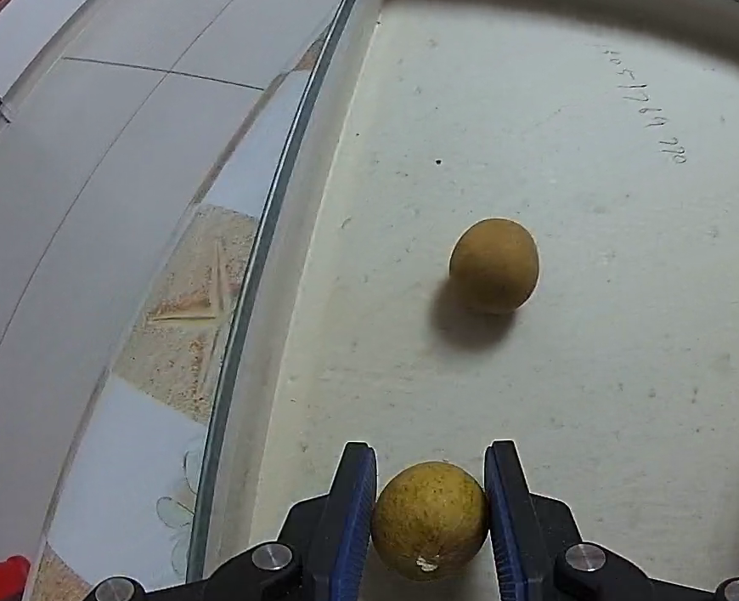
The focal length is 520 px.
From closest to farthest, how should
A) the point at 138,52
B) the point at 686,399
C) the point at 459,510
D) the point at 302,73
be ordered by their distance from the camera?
the point at 459,510 < the point at 686,399 < the point at 302,73 < the point at 138,52

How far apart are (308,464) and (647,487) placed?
9.5 cm

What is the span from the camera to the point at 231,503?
123mm

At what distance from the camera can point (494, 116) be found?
6.75 inches

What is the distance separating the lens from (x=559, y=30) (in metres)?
0.186

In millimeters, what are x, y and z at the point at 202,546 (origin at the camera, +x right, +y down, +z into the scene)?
(-39, 54, 105)

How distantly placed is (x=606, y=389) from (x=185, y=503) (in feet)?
0.415

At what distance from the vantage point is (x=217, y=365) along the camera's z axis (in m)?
0.153

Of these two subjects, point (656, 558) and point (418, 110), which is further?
point (418, 110)

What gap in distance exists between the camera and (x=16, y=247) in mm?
909

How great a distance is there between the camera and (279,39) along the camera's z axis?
1011 mm

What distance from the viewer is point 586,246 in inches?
5.94

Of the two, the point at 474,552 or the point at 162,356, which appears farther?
the point at 162,356

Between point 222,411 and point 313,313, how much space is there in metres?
0.047

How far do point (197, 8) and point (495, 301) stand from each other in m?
1.285

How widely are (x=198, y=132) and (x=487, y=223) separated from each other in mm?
936

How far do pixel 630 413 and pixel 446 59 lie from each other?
14.2cm

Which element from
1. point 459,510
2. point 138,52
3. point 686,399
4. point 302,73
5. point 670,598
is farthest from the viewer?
point 138,52

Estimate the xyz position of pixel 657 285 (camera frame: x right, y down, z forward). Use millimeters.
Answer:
(89, -5, 144)

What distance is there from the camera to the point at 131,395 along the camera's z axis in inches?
6.05

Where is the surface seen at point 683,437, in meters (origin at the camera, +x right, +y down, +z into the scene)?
(0.090, 0.039, 0.128)

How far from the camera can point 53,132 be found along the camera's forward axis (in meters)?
1.008

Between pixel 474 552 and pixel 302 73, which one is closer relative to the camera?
pixel 474 552
